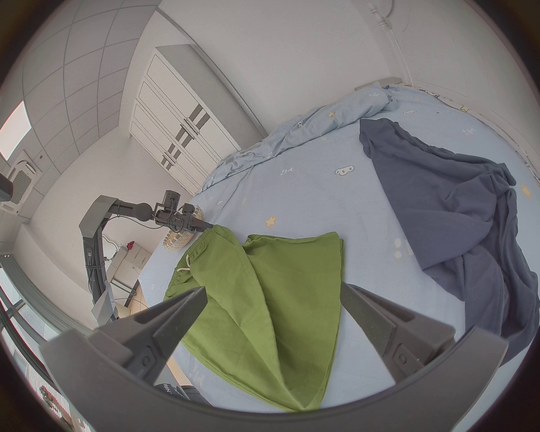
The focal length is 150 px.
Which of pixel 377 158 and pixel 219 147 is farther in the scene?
pixel 219 147

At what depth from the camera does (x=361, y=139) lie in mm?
377

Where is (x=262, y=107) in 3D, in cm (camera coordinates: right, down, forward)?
(-7.8, -126.0, 145.9)

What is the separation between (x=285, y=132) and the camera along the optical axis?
73.8 centimetres

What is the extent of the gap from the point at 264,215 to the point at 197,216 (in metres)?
0.367

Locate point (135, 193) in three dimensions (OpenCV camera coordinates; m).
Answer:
(-2.794, -0.482, 2.354)

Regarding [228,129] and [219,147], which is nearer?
[228,129]

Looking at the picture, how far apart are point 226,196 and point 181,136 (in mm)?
1407

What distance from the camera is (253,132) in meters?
1.602

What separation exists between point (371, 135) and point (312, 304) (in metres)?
0.440

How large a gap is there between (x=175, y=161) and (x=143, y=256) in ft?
6.609

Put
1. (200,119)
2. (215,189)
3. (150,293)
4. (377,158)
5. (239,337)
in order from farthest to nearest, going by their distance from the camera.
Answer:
(200,119), (215,189), (150,293), (377,158), (239,337)

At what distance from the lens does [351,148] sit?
15.41 inches

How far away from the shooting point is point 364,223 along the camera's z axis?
227mm

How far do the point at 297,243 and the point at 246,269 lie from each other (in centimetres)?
10.8

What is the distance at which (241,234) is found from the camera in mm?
421

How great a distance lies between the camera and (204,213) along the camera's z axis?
0.776 m

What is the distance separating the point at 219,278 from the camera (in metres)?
0.280

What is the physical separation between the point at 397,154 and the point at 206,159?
6.175 feet

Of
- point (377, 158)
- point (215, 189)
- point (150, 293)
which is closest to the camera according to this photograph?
point (377, 158)

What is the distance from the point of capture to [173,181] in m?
2.376

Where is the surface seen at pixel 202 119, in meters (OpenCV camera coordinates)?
(-0.687, -0.986, 1.244)

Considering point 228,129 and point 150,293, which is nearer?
point 150,293
